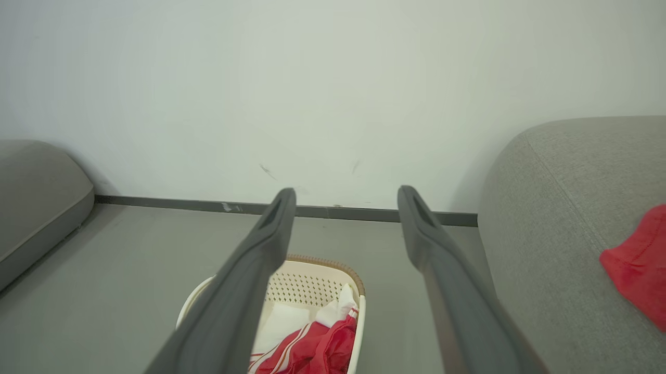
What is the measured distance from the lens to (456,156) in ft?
1.846

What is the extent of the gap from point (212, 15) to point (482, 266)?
788 mm

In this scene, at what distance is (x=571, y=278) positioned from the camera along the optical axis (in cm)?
25.2

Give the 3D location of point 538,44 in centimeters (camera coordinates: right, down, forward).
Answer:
(33.1, -22.7, 39.8)

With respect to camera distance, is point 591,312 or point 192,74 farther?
point 192,74

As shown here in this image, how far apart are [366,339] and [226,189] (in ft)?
1.972

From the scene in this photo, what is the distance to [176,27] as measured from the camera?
0.529 m

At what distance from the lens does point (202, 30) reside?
1.708 feet

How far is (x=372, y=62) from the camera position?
1.580ft

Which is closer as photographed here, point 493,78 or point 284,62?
point 493,78

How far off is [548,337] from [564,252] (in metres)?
0.095

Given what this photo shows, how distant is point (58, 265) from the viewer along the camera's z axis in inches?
30.98

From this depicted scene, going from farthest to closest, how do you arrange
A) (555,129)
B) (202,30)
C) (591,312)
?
(202,30) → (555,129) → (591,312)

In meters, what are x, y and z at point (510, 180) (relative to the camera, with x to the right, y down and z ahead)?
(0.281, -0.007, 0.401)

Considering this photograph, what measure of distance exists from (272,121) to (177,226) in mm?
547

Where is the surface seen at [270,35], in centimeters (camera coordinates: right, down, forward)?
(-12.5, -29.5, 49.5)

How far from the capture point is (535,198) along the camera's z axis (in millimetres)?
334

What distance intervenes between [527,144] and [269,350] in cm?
58.6

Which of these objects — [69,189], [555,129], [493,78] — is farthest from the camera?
[69,189]

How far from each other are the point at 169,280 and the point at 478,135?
851mm

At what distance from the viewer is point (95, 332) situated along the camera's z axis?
1.926 feet

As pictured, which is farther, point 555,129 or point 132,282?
point 132,282

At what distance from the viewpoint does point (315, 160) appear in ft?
2.184
